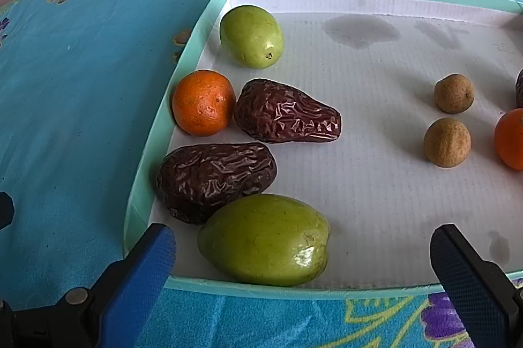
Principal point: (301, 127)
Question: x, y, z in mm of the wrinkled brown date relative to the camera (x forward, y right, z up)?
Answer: 138, -36, -18

